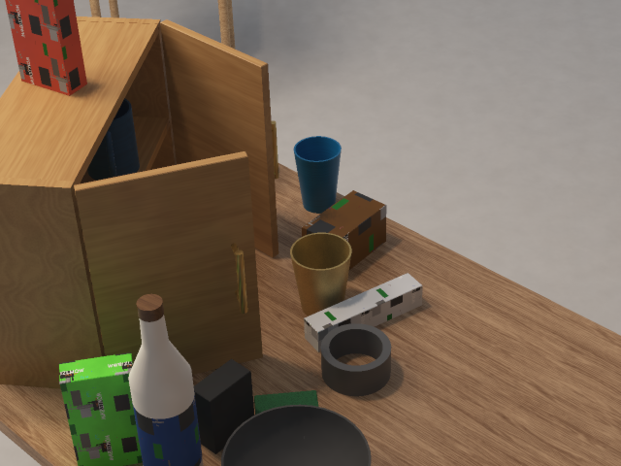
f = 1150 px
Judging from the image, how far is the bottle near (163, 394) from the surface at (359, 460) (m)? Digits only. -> 0.3
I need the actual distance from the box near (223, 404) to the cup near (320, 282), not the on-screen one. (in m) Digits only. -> 0.3
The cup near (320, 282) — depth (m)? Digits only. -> 1.7
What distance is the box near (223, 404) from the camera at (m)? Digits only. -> 1.5
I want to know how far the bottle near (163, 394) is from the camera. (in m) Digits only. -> 1.4
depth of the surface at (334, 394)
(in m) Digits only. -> 1.6
